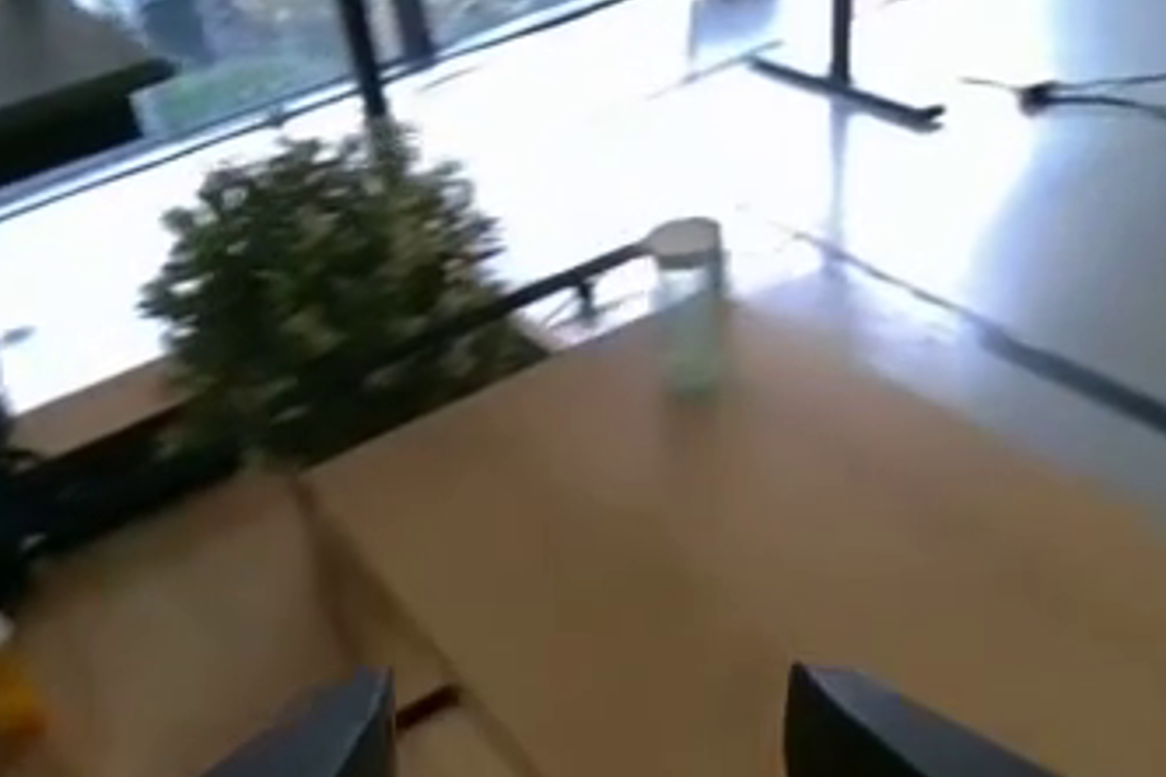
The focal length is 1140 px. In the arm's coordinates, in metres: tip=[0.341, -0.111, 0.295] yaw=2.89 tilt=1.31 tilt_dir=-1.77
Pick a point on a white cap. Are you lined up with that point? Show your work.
White cap: pixel (684, 243)
Going straight down, the gripper lands: below the image
Gap right in the image ≈ 0.038 m
Gap up in the image ≈ 0.298 m
Image right, in the arm's axes = (cos(yaw), sin(yaw)) = (cos(2.89), sin(2.89)) = (-0.969, 0.249)
Image up, in the arm's axes = (-sin(yaw), cos(yaw)) = (-0.249, -0.969)
Move = gap right × image right + gap up × image up = 0.038 × (-0.969, 0.249) + 0.298 × (-0.249, -0.969) = (-0.111, -0.279) m
New position = tip + move = (0.341, -0.111) + (-0.111, -0.279) = (0.230, -0.390) m
Distance to move = √((-0.111)² + (-0.279)²) = 0.300 m
Lined up (within 0.02 m)? 0.300 ≥ 0.02, so no
